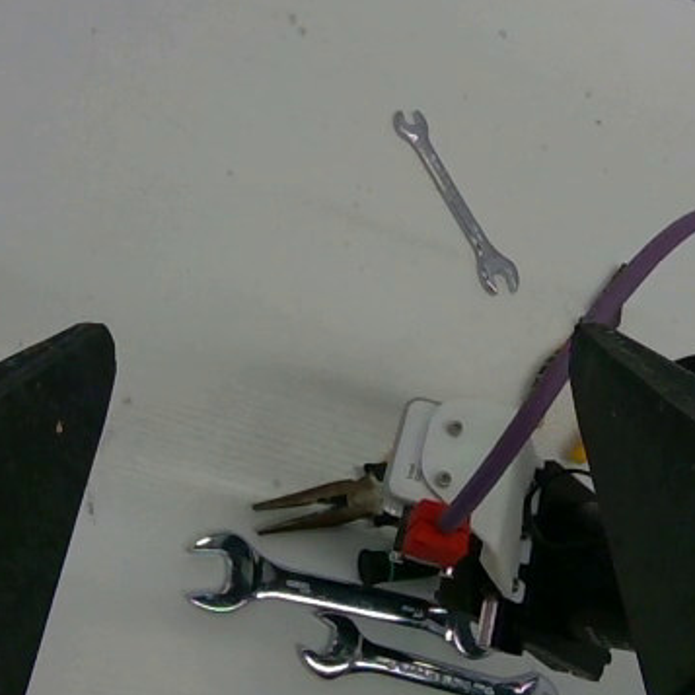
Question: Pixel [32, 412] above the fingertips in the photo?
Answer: no

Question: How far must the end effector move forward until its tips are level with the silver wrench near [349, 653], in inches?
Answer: 0.3 inches

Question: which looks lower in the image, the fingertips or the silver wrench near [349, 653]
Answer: the silver wrench near [349, 653]

